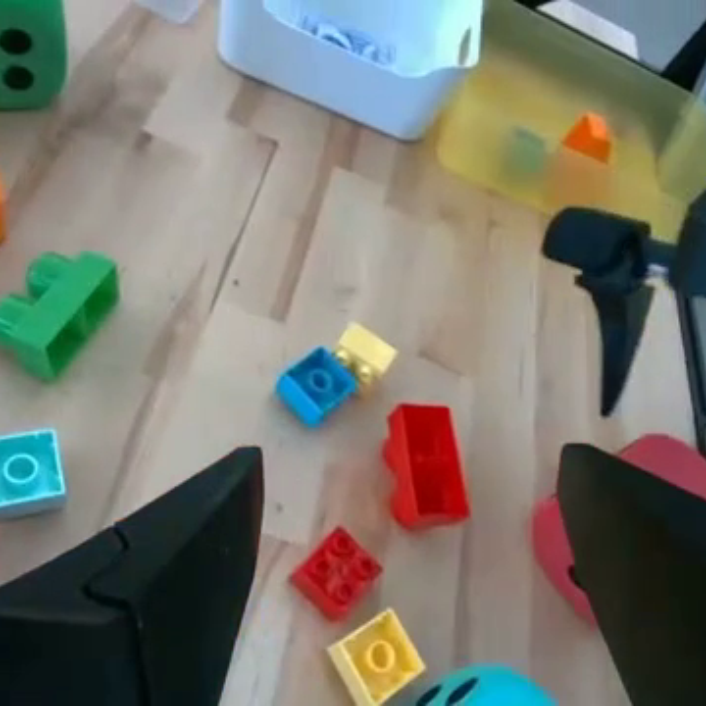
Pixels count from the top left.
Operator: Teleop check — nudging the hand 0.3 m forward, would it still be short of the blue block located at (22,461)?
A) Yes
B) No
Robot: B)
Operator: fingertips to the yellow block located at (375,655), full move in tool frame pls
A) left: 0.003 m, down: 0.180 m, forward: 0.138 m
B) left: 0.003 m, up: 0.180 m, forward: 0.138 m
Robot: A)
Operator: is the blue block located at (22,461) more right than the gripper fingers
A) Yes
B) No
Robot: B)
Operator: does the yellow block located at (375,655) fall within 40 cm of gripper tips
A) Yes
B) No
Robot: A)
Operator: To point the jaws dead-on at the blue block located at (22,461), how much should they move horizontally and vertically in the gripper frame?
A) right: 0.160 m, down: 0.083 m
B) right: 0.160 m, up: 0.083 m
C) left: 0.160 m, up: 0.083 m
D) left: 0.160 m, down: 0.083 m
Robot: D)
